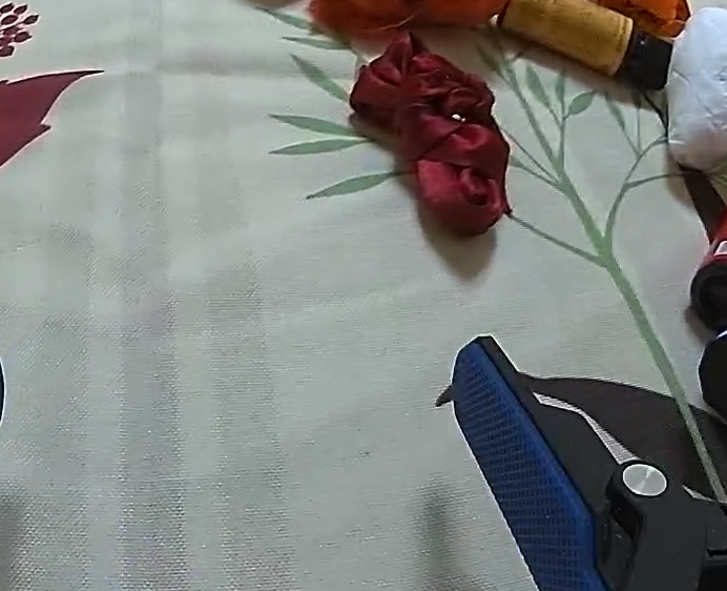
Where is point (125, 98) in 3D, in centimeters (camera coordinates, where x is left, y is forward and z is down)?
(7.5, 18.9, -6.2)

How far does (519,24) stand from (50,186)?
0.571ft

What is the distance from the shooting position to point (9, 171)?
0.547ft

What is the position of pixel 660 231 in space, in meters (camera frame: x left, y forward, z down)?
(-0.095, 0.191, -0.016)

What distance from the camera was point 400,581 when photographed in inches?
5.05

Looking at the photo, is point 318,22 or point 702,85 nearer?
point 702,85

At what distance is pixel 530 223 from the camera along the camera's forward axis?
0.185 m

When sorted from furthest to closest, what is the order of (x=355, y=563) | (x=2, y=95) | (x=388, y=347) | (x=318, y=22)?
(x=318, y=22), (x=2, y=95), (x=388, y=347), (x=355, y=563)

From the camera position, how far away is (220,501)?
0.131 metres

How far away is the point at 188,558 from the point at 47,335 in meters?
0.064

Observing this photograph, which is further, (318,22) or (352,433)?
(318,22)

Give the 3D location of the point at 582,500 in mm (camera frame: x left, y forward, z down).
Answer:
(-30, 81, 28)

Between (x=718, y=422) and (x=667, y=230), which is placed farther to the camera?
(x=667, y=230)

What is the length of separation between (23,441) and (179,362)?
41 mm

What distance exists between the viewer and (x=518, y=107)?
0.212m

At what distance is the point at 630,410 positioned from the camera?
0.515ft

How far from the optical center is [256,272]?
0.162m

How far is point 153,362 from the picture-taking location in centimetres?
14.5

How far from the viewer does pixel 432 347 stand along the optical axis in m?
0.159

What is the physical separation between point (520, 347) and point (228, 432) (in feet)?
0.244

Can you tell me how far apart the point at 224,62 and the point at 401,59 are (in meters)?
0.062

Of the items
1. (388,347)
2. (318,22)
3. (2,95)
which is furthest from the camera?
(318,22)

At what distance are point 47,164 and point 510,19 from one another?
6.72 inches
